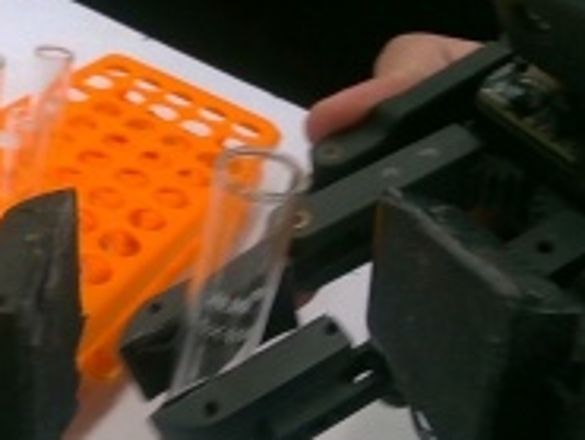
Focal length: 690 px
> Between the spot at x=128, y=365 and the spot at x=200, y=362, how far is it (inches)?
Straight line: 0.9 in.
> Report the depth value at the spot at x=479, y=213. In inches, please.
It's roughly 6.8 in from the lens.
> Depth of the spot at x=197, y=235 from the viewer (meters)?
0.322 m, roughly.
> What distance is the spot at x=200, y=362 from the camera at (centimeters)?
Approximately 12.4 cm.
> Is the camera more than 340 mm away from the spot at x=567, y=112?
no
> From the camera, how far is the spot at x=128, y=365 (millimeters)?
Its depth is about 137 mm.
